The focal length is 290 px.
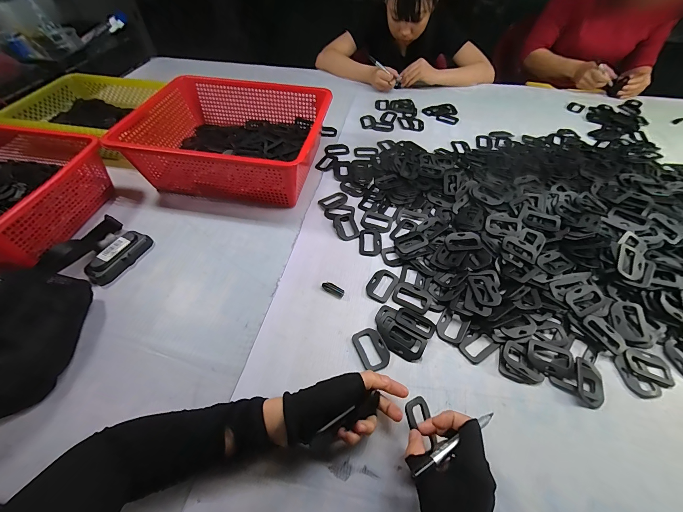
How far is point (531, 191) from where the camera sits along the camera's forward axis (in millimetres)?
592

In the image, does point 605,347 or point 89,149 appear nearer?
point 605,347

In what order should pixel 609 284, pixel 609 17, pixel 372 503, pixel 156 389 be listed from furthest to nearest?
pixel 609 17 → pixel 609 284 → pixel 156 389 → pixel 372 503

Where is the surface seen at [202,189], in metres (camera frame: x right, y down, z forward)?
(-0.290, -0.139, 0.608)

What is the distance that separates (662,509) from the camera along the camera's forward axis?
326mm

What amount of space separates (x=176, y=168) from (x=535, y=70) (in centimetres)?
129.4

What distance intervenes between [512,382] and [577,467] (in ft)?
0.344

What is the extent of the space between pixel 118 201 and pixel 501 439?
78.8 cm

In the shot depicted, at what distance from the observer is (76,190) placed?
20.86 inches

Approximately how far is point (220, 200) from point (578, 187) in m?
0.752

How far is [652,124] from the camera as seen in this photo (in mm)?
874

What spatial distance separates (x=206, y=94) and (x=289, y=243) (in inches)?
19.70

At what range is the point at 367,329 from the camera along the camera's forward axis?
44.6cm

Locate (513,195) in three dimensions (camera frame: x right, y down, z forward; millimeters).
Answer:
(347, -123, 586)

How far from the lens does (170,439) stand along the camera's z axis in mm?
327

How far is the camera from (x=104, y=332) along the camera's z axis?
0.437m

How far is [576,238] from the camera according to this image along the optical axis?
525 millimetres

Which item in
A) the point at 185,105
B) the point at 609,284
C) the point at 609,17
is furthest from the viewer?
the point at 609,17

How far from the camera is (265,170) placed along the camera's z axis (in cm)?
52.3

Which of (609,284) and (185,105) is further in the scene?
(185,105)

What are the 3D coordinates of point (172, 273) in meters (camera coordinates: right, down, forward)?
(-0.292, 0.031, 0.502)

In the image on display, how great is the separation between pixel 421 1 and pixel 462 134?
52.7 centimetres
